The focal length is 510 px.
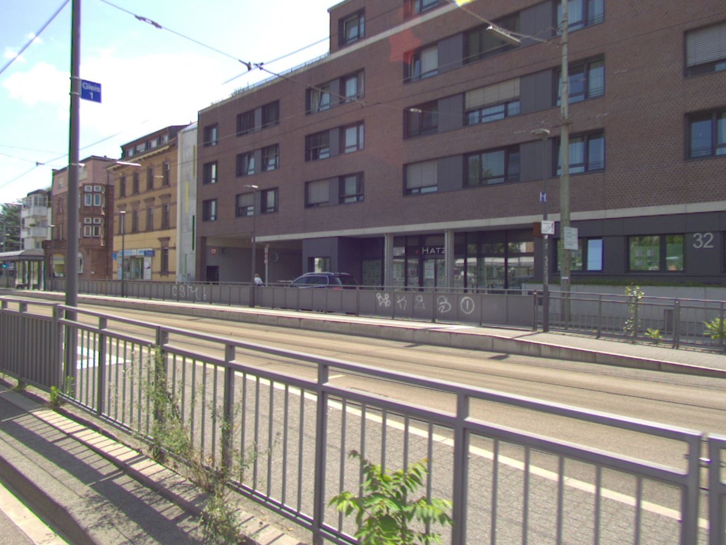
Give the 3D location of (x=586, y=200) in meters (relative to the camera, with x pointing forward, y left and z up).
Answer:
(21.11, -8.87, 2.80)

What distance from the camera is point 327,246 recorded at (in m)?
30.8

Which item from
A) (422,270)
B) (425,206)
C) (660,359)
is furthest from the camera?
(422,270)

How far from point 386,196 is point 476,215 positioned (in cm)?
549

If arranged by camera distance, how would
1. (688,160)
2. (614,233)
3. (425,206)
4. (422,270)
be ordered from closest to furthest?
1. (688,160)
2. (614,233)
3. (425,206)
4. (422,270)

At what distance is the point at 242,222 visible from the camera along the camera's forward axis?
36.4 metres

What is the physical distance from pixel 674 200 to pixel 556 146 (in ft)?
16.7

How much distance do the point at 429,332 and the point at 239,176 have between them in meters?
28.6

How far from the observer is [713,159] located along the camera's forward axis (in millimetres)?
18477

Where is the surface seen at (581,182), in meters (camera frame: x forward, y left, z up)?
(21.21, -8.74, 3.52)

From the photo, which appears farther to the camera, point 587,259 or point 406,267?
point 406,267

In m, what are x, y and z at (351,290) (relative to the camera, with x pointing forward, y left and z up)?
(18.67, 0.46, -0.65)

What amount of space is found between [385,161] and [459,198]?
519 cm

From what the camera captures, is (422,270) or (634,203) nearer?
(634,203)

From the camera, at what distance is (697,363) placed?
340 inches

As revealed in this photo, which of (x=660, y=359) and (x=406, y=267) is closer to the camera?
(x=660, y=359)

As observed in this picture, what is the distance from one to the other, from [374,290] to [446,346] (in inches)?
189

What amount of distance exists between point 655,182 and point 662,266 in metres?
3.02

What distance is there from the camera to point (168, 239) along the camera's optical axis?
43.9 m

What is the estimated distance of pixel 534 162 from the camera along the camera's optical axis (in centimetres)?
2263

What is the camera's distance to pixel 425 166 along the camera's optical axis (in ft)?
86.8

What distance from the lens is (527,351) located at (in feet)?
34.2

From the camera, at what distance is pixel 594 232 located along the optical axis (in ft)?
69.0
